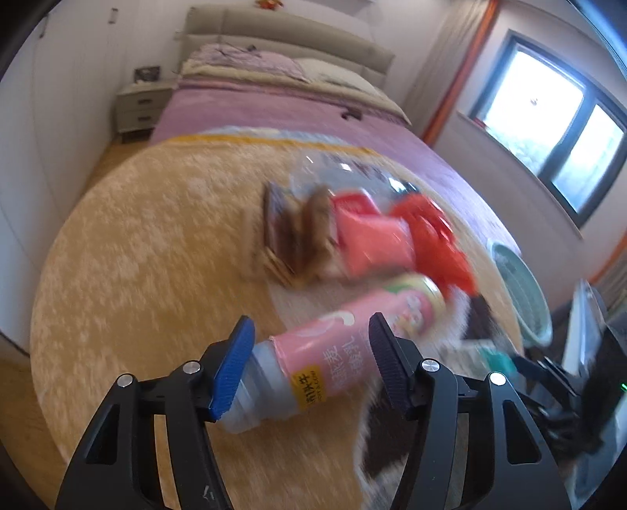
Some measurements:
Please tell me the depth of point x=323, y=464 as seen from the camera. Approximately 11.0 centimeters.
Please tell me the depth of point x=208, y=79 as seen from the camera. Approximately 93.4 centimeters.
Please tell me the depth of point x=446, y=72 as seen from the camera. Approximately 154.8 centimeters.
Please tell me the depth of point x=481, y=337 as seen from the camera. Approximately 21.4 centimeters.
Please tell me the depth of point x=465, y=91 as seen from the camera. Approximately 155.1 centimeters.
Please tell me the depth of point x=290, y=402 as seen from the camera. Approximately 9.9 centimeters.
